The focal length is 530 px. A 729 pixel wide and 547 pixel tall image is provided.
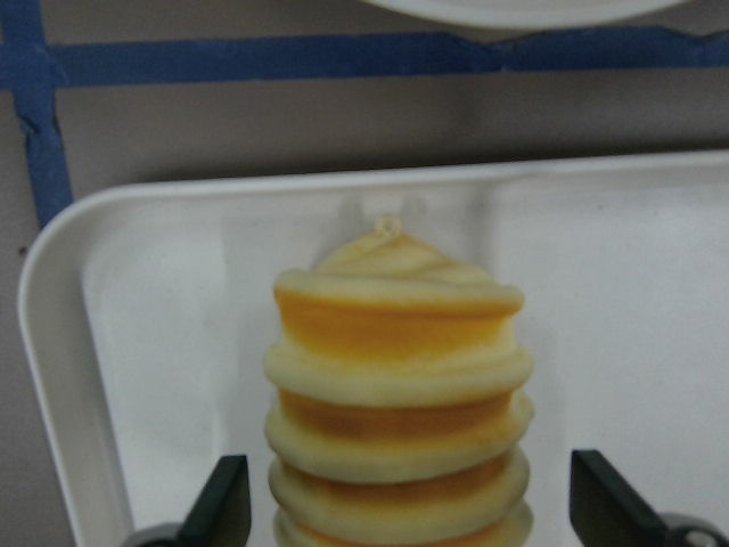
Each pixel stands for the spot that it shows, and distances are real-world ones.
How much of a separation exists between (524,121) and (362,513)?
0.333ft

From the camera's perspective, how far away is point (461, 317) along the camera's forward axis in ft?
0.35

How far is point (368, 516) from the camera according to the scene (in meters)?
0.11

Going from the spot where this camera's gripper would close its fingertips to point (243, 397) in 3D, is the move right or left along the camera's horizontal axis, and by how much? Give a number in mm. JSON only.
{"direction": "left", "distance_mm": 47}

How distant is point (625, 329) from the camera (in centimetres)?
14.8

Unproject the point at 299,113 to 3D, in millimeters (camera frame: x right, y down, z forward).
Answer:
(-17, -41, 133)

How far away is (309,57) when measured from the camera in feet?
0.42

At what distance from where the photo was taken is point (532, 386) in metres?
0.15

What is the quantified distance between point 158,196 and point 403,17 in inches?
2.89

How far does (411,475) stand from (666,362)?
89 mm

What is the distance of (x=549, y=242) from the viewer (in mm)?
140

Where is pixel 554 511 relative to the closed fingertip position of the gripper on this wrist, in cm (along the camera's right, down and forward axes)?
(4.6, 1.5, 0.3)

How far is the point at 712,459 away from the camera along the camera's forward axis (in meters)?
0.16

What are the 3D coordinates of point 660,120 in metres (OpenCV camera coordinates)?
(0.076, -0.040, 0.136)

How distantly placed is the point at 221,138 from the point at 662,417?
0.15 metres

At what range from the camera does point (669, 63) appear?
132 millimetres

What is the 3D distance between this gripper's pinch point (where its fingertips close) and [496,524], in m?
0.04

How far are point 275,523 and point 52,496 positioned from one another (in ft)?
0.26

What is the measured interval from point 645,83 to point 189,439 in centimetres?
15.7

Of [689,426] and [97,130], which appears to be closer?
[97,130]

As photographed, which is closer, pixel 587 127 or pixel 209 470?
pixel 587 127

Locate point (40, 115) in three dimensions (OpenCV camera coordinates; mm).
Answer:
(-81, -40, 131)

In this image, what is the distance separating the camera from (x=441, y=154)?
136 mm
